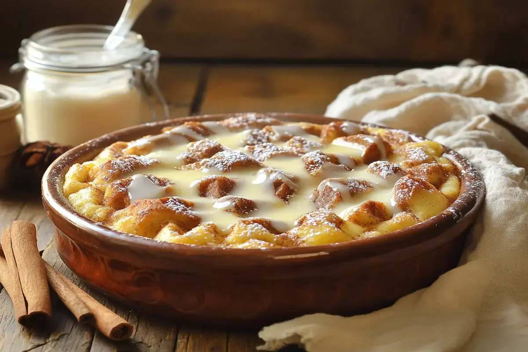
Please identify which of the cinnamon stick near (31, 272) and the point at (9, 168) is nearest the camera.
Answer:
cinnamon stick near (31, 272)
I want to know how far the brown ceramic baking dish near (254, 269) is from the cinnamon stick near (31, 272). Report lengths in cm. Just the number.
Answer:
14.3
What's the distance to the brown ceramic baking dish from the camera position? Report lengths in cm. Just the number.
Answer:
54.2
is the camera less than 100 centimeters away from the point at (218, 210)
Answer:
Yes.
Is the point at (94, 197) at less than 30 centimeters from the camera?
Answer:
No.
